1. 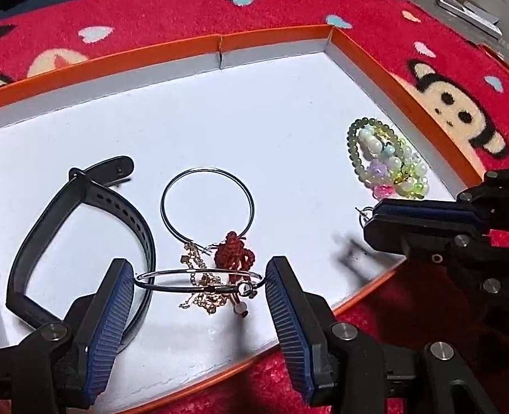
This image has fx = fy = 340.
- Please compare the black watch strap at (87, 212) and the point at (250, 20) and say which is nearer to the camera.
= black watch strap at (87, 212)
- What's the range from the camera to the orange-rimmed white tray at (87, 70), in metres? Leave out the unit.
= 0.188
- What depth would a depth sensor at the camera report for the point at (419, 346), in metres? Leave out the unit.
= 0.167
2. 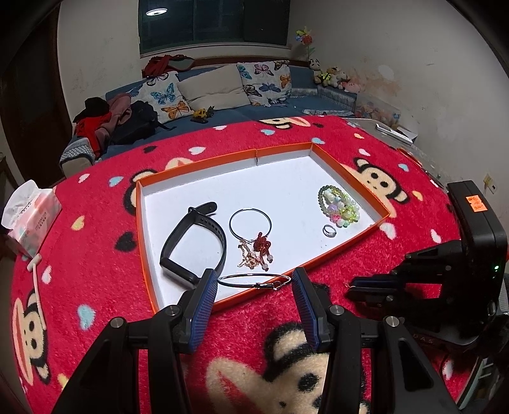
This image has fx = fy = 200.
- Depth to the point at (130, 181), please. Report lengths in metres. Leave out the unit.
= 0.281
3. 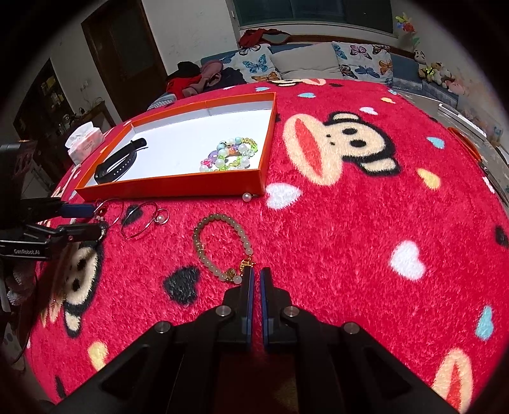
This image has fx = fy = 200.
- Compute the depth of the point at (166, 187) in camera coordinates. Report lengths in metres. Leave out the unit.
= 0.177
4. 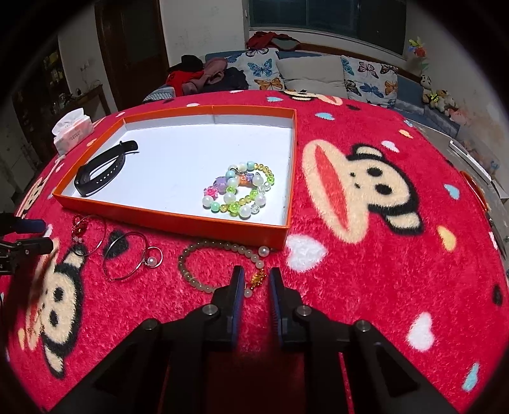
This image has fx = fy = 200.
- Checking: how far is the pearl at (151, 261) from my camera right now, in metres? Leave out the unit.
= 0.134
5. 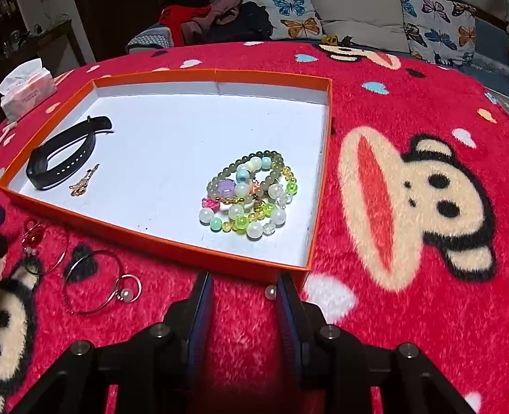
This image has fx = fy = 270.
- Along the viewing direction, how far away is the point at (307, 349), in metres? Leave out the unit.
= 0.074
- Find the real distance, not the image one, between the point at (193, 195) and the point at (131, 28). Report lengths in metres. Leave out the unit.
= 2.433
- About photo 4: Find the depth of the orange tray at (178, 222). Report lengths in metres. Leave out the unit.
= 0.131
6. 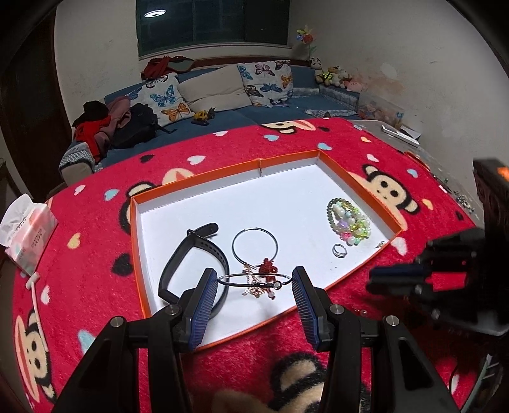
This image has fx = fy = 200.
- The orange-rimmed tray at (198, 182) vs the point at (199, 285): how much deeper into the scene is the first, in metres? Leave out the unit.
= 0.149
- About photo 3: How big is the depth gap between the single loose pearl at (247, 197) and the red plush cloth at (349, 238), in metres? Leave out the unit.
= 0.039
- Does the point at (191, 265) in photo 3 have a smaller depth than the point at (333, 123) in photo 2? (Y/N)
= Y
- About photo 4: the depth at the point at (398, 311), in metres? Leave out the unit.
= 0.101
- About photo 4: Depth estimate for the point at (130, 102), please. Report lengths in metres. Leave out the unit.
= 1.739
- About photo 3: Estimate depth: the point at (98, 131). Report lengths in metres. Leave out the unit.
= 0.385
